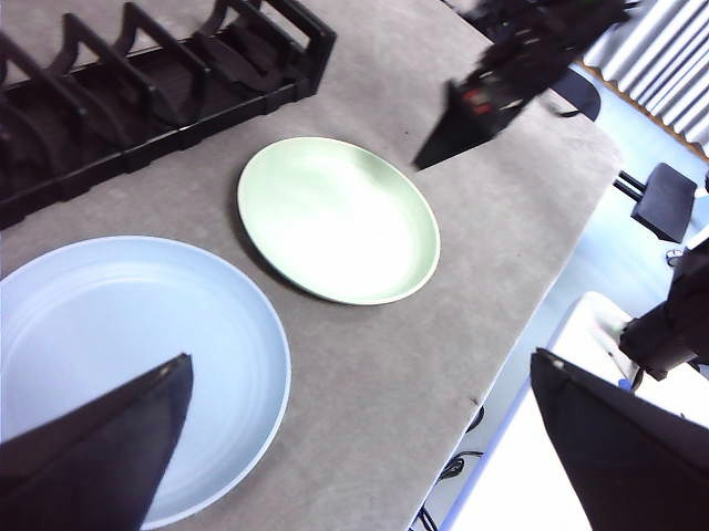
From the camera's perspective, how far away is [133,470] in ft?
0.338

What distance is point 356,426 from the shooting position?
0.381 m

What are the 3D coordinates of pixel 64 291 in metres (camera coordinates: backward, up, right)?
(-0.354, -0.018, -0.209)

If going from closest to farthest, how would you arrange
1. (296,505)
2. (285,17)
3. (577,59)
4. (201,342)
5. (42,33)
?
(296,505), (201,342), (577,59), (42,33), (285,17)

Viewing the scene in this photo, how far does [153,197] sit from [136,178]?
23 mm

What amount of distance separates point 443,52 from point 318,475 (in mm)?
670

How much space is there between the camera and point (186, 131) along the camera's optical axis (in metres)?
0.460

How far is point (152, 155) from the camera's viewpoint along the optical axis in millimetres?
445

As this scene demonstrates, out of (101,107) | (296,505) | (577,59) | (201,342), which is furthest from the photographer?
(101,107)

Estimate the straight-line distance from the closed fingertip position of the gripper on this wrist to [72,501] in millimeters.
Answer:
69

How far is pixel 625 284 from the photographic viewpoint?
1.895 m

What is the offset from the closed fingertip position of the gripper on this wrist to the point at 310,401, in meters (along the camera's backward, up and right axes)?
(-0.247, -0.075, -0.039)

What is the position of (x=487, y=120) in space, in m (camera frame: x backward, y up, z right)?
(-0.426, 0.124, 0.106)

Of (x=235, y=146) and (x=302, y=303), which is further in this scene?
(x=235, y=146)

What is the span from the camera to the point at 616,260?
6.443ft

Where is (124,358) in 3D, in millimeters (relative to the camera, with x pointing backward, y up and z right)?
(-345, -64, -163)

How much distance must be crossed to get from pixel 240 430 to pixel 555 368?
269 mm

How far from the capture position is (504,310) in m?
0.513

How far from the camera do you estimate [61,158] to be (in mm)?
393

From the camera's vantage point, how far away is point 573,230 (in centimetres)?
64.4

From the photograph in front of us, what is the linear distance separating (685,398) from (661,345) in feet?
0.273

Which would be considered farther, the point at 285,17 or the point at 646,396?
the point at 285,17

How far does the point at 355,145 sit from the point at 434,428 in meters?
0.302

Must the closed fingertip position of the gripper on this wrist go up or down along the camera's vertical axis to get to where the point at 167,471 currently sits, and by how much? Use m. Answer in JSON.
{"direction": "down", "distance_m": 0.100}

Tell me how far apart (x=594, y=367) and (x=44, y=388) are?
477 mm

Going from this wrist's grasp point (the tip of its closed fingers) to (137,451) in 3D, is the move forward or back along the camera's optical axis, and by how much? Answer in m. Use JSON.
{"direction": "back", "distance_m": 0.029}

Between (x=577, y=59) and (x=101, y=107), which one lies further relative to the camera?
(x=101, y=107)
